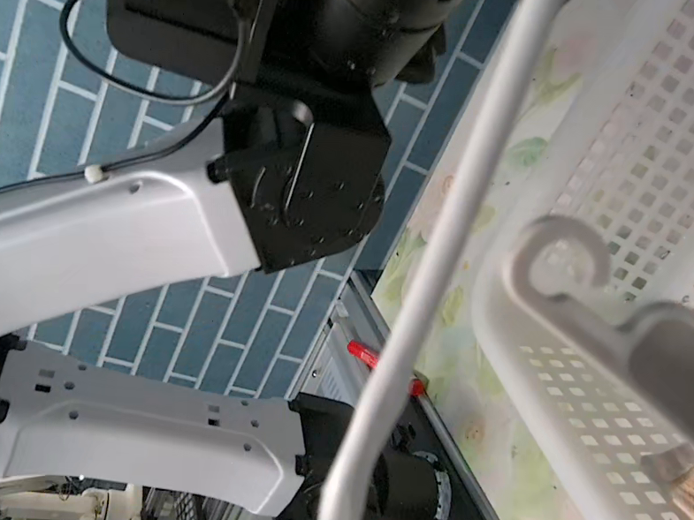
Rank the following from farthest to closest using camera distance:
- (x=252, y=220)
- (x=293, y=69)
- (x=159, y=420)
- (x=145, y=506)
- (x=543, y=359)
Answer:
(x=145, y=506) → (x=159, y=420) → (x=543, y=359) → (x=252, y=220) → (x=293, y=69)

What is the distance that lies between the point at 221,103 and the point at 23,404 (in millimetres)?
201

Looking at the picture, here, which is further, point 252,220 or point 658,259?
point 658,259

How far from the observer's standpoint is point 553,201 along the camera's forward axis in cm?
34.2

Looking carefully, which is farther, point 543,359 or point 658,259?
point 658,259

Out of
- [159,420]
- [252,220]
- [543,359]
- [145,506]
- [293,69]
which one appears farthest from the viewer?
[145,506]

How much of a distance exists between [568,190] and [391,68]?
149 mm

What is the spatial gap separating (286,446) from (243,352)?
0.381 m

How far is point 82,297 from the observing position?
281mm

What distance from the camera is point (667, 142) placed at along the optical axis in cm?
32.9

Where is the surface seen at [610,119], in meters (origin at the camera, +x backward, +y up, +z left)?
(-0.323, 0.069, -0.139)

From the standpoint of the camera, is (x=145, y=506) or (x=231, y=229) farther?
(x=145, y=506)

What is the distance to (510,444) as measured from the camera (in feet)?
1.449

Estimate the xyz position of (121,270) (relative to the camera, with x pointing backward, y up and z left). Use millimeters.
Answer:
(-276, -5, 106)

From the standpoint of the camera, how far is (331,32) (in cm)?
23.2

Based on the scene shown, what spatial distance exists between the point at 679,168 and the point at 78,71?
500 mm

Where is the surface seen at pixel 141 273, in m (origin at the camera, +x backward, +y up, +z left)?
(-0.277, -0.006, 0.098)

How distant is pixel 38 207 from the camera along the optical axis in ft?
0.851

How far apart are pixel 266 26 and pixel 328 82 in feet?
0.110

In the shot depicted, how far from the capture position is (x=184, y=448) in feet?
1.202

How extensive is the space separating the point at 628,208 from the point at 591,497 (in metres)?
0.161

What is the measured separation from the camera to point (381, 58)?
0.775ft

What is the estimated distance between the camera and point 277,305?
755 mm
